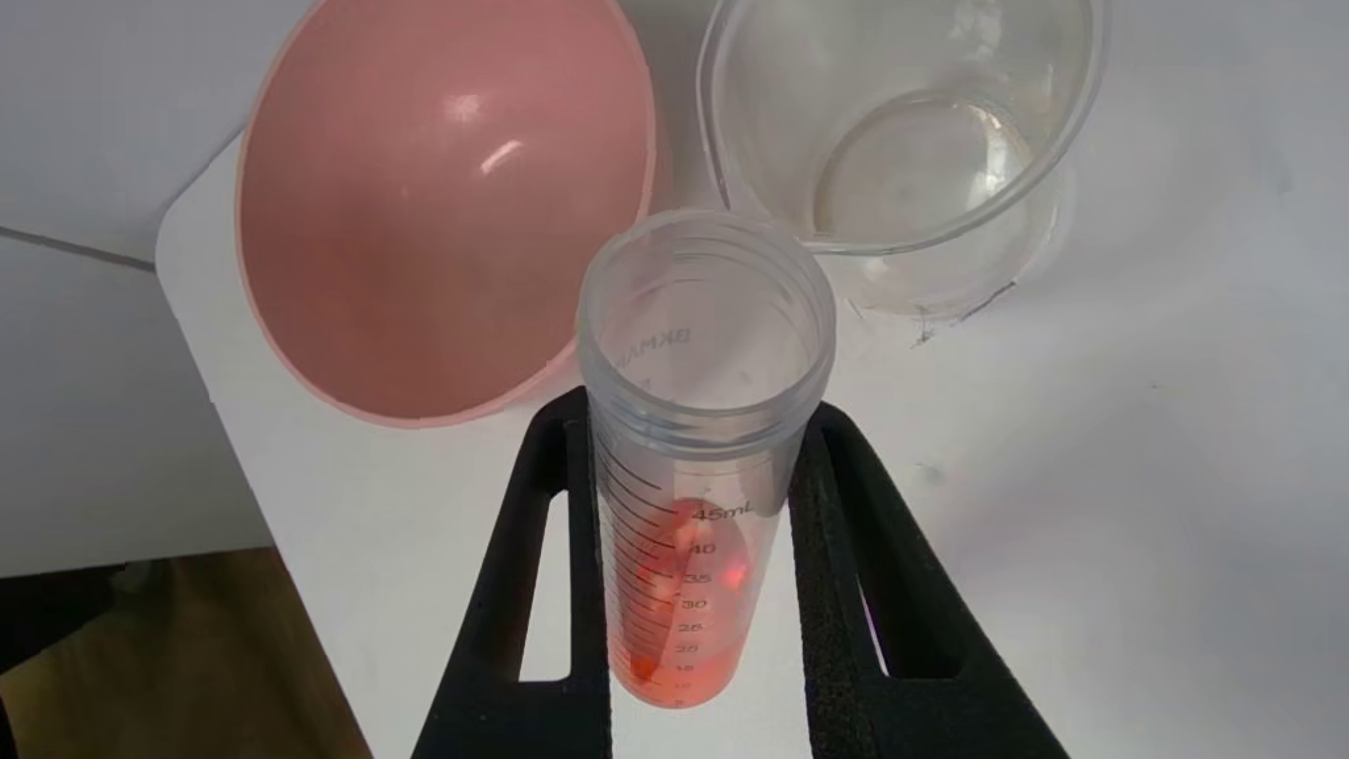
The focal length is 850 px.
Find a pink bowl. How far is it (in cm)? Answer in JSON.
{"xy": [446, 163], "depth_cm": 31.9}
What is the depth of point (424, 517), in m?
0.343
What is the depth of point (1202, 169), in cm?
24.0
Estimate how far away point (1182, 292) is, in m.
0.242
